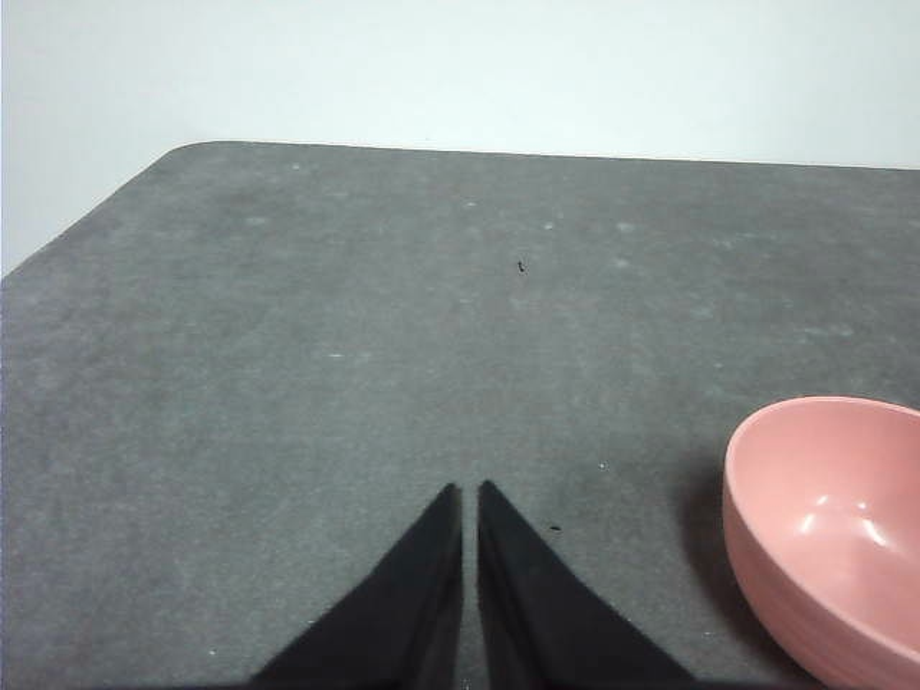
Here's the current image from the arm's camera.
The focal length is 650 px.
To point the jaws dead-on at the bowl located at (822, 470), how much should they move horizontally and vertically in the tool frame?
right: 14.0 cm and down: 6.8 cm
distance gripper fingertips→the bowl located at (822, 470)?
20.0 cm
